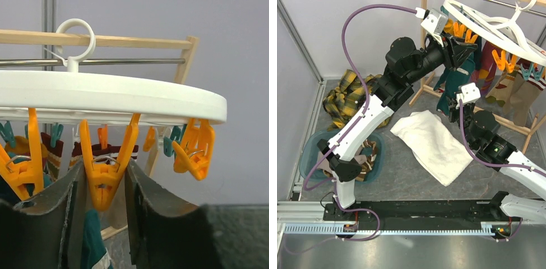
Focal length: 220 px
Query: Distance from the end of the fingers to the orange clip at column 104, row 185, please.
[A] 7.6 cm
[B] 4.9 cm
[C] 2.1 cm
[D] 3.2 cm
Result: C
